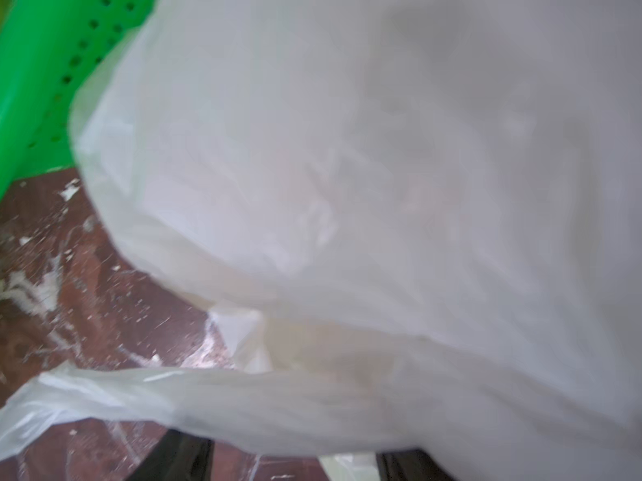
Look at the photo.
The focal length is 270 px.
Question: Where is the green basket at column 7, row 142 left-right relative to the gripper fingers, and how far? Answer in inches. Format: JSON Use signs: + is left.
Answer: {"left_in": 3.3}

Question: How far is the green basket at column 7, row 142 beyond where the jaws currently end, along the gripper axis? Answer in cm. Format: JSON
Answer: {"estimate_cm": 1.9}

